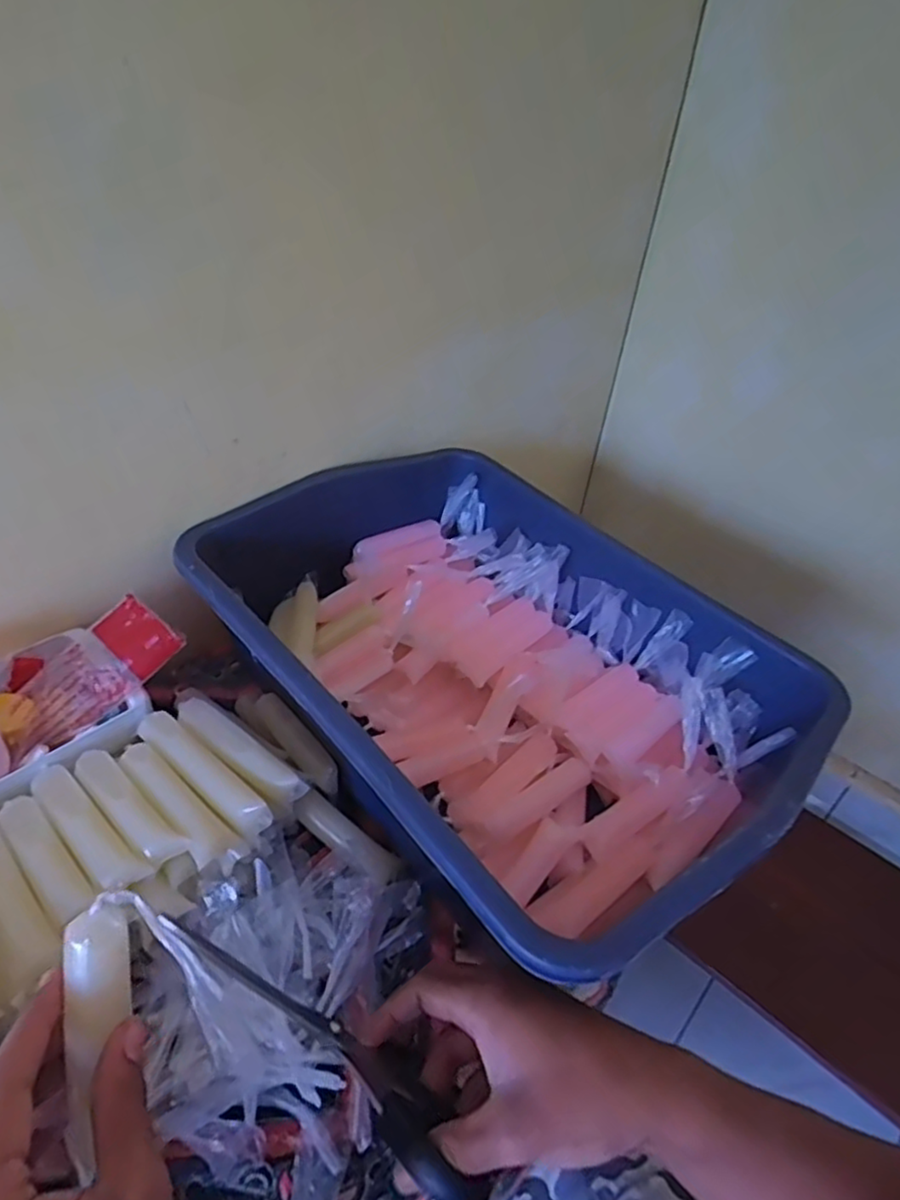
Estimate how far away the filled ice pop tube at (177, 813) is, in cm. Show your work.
Edges: (122, 754), (231, 866)
True span ~ 11.0 cm
Span in the image = sqrt((231 - 122)**2 + (866 - 754)**2) = 156 px
Focal length ~ 670 px
Distance = focal length * true span / span in the image = 670 * 11.0 / 156 = 47.2 cm
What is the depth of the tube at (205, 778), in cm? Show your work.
Edges: (146, 717), (264, 830)
True span ~ 11.8 cm
Span in the image = sqrt((264 - 146)**2 + (830 - 717)**2) = 163 px
Distance = focal length * true span / span in the image = 670 * 11.8 / 163 = 48.5 cm
